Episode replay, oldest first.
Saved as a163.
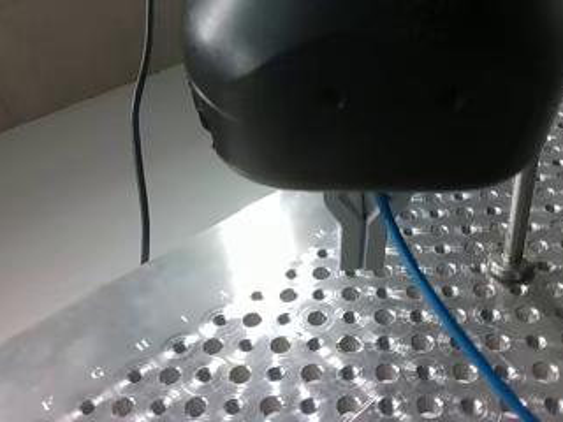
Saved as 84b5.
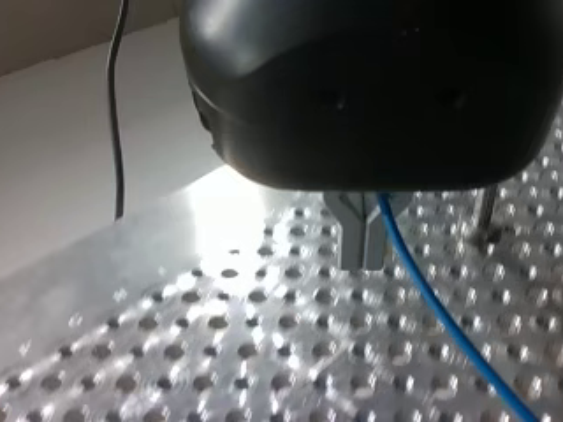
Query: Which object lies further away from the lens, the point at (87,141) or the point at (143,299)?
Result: point at (87,141)
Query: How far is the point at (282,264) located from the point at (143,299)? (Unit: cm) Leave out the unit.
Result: 6.1
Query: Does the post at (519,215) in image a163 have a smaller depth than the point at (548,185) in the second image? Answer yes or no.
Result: yes
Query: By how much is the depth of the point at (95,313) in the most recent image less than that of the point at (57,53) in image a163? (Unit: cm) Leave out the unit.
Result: 204.1
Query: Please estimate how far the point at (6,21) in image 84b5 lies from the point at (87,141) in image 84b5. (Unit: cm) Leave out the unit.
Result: 76.9
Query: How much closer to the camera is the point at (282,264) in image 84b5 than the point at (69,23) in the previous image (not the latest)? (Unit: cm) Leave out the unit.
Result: 202.3
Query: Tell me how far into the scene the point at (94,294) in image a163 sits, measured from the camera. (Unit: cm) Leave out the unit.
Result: 26.1
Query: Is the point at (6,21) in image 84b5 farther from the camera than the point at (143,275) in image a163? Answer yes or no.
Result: yes
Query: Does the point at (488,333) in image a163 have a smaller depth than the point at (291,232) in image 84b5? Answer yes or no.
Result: yes
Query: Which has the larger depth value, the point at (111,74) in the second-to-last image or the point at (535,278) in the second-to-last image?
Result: point at (111,74) in the second-to-last image
